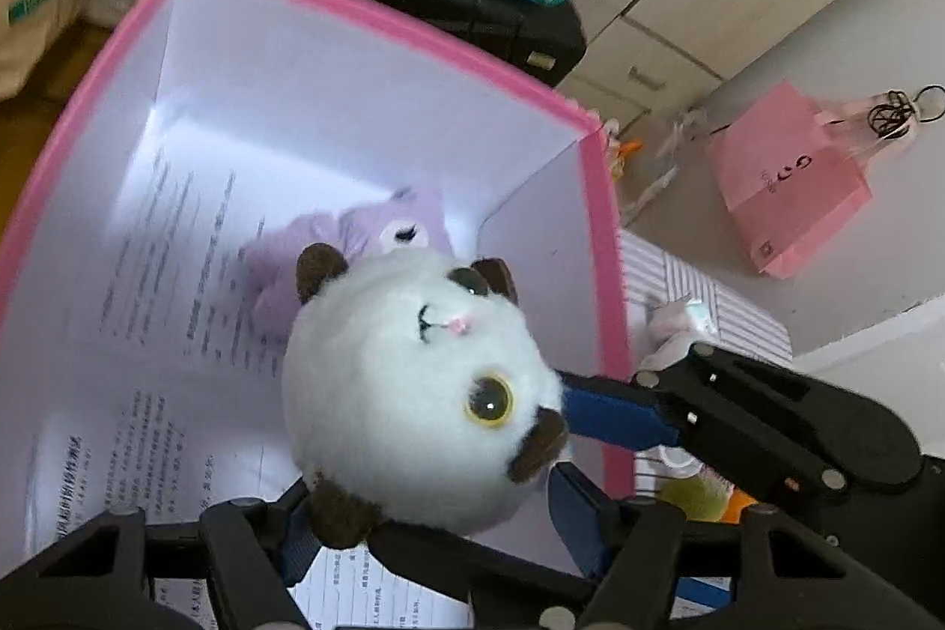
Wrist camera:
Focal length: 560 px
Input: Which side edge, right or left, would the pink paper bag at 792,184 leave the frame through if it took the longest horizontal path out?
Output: left
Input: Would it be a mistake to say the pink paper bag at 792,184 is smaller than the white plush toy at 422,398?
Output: yes
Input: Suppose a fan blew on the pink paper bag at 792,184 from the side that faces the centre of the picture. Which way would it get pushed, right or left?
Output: right
